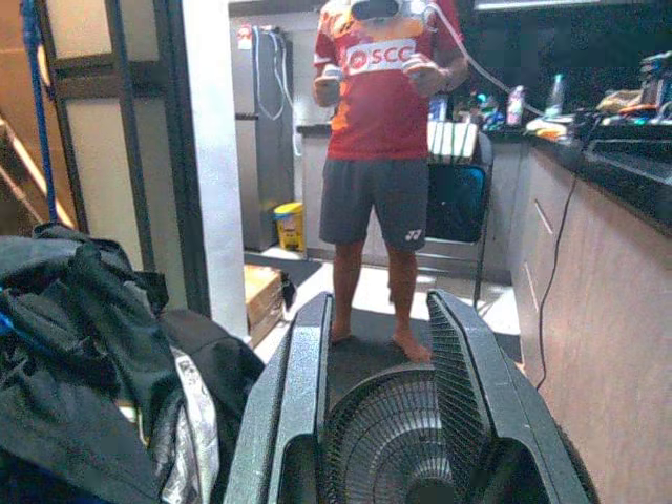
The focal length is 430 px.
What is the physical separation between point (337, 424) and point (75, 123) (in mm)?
1000

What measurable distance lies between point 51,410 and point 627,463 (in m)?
0.621

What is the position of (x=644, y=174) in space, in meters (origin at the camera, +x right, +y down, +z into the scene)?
(0.393, -0.093, 0.544)

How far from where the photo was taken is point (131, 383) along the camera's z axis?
0.320m

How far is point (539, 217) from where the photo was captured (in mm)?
1420

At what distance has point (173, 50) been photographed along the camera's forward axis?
3.381 feet

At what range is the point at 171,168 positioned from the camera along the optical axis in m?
1.108

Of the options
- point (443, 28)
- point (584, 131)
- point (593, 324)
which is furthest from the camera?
point (443, 28)

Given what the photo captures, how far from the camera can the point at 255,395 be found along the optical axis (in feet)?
0.250

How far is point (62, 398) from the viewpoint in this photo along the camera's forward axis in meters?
0.276

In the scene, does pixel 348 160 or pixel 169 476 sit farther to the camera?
pixel 348 160

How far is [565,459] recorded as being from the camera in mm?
66

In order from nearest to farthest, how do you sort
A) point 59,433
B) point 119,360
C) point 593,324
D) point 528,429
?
point 528,429
point 59,433
point 119,360
point 593,324

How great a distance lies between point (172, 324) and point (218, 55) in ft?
3.220

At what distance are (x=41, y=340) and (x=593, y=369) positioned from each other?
76.4cm

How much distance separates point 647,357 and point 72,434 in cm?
58.6

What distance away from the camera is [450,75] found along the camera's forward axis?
1238 mm

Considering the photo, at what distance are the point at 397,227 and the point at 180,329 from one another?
1044 millimetres

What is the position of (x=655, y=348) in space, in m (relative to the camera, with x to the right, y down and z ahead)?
(0.366, 0.116, 0.488)

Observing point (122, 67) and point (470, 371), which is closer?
point (470, 371)

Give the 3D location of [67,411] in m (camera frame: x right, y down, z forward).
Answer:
(-0.173, 0.105, 0.272)

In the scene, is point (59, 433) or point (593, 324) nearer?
point (59, 433)

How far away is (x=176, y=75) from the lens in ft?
3.443
